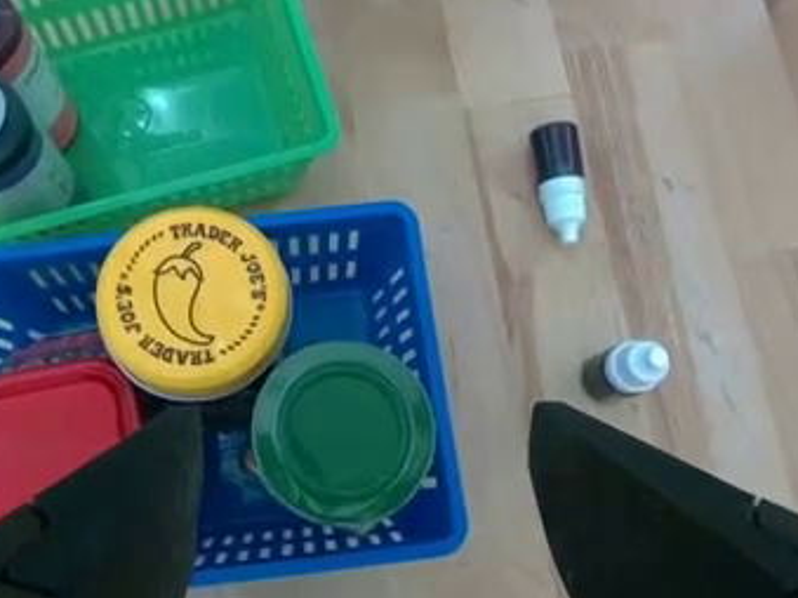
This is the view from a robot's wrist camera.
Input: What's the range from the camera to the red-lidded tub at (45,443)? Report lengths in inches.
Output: 7.7 inches.
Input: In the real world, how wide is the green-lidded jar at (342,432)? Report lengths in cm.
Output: 4.4 centimeters.
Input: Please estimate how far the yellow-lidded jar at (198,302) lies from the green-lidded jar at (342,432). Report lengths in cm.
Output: 4.8 centimeters.
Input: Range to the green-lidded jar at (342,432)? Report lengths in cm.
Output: 18.2 centimeters.
